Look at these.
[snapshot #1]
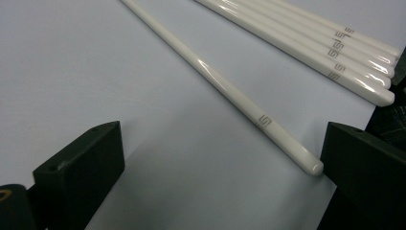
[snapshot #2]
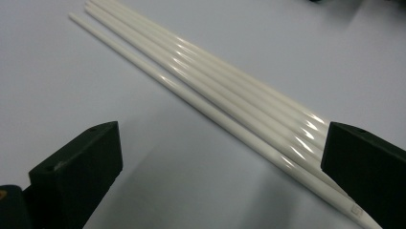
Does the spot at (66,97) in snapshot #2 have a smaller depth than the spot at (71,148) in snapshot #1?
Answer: no
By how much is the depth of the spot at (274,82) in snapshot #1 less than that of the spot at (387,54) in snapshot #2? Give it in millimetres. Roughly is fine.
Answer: 58
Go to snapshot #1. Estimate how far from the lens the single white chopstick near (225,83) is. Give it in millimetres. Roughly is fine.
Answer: 116
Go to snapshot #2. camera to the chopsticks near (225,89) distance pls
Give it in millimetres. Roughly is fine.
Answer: 135
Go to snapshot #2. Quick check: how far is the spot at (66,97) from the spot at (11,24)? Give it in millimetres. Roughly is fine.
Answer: 78
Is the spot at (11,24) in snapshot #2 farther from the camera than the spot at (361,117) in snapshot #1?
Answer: yes
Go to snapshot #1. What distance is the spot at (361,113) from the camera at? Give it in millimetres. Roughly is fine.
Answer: 110
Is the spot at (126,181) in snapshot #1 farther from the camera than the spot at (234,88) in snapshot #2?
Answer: no
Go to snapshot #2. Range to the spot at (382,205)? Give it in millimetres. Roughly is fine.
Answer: 64
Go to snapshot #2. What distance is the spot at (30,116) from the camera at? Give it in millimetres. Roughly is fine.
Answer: 114
